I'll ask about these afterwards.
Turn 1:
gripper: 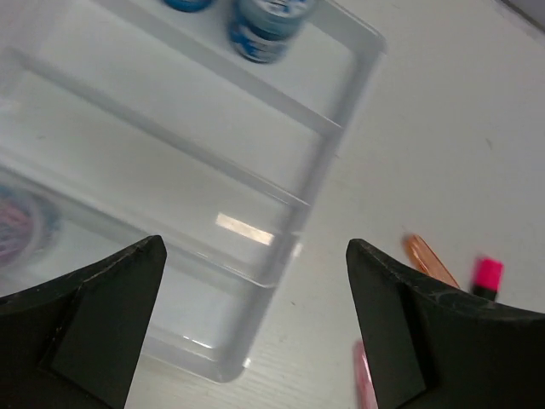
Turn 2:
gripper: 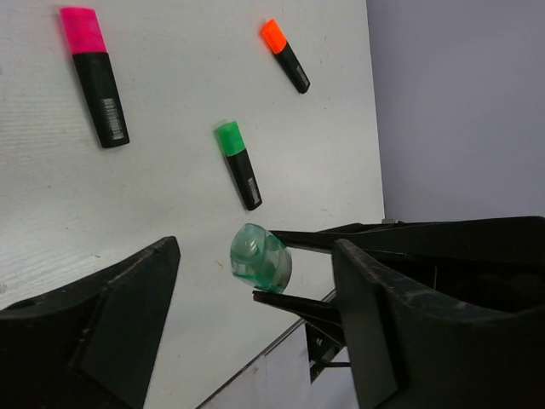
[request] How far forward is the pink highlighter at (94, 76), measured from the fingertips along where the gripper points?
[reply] 6.3 inches
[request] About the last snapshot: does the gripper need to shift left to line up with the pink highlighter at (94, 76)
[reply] yes
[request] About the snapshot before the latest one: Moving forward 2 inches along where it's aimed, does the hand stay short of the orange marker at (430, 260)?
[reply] yes
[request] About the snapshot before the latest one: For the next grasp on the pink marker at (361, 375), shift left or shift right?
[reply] right
